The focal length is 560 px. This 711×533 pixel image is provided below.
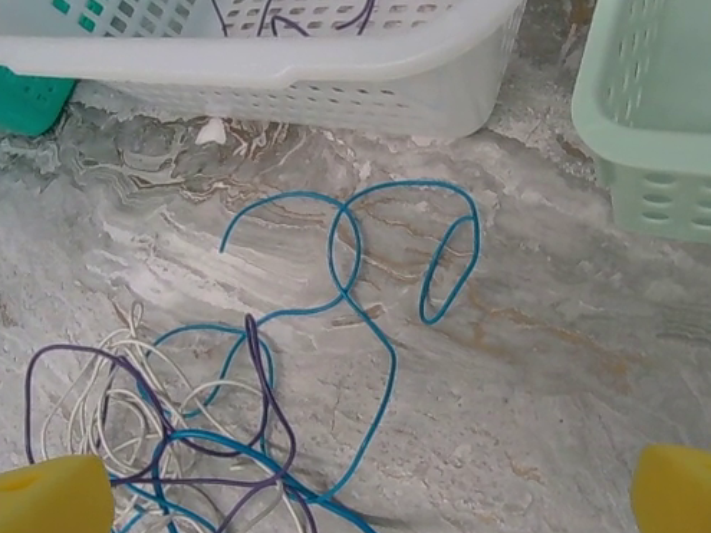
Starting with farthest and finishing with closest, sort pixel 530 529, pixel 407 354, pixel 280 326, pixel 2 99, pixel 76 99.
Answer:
pixel 76 99 → pixel 2 99 → pixel 280 326 → pixel 407 354 → pixel 530 529

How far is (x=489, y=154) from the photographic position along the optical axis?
0.793ft

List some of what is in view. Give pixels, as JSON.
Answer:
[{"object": "loose blue cable", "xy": [344, 289]}]

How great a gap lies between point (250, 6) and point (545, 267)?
23.5 cm

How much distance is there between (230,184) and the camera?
0.979 feet

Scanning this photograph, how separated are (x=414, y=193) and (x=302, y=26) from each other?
4.96 inches

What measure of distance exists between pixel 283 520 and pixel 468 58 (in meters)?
0.187

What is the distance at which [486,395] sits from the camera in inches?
8.23

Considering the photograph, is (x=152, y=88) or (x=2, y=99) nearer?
(x=152, y=88)

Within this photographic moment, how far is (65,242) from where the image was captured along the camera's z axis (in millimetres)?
338

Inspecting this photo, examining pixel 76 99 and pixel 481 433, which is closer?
pixel 481 433

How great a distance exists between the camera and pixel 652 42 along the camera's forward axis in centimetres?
21.3

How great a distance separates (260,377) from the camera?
0.809 ft

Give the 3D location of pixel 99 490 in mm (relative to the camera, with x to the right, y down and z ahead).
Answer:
(-42, 37, 93)

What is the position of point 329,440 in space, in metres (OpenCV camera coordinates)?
(-0.010, 0.071, 0.228)

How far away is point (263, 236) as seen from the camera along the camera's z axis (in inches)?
10.94

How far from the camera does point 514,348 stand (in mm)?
210

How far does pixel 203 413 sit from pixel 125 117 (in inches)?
8.01
